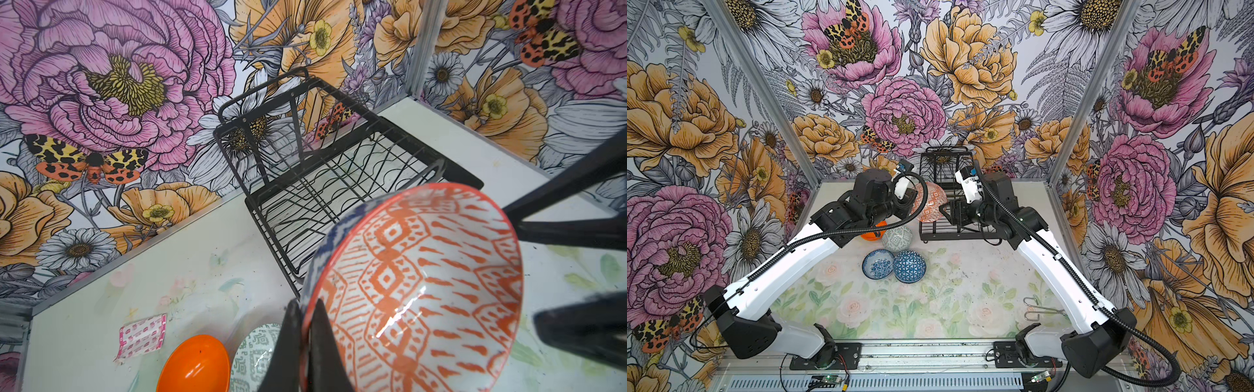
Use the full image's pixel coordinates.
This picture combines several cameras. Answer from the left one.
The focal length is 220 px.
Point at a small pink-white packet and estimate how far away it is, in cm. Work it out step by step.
Position in the image: (142, 334)
Edges: (135, 322), (145, 353)
Apparent span = √((145 − 135)² + (353 − 322)²) = 33 px
True span ≈ 6.1 cm
Depth = focal length × true span / apparent span = 220 × 6.1 / 33 = 40.7 cm
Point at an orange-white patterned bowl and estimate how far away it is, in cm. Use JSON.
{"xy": [417, 288], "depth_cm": 13.5}
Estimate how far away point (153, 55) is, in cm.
35.7
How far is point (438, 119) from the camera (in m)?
0.64
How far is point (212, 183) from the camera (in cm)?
56.9
